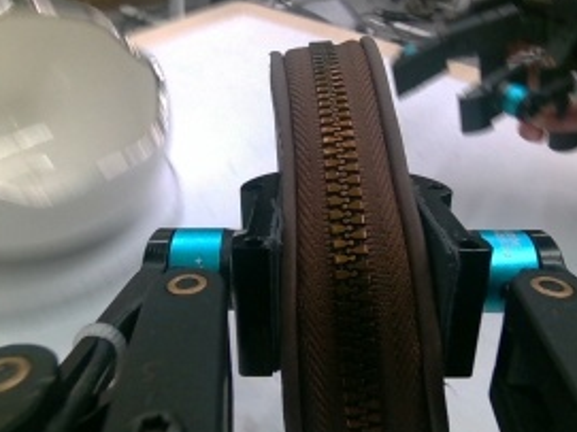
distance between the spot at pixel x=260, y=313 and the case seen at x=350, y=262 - 2 cm
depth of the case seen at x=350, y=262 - 9 cm
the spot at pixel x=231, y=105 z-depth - 42 cm
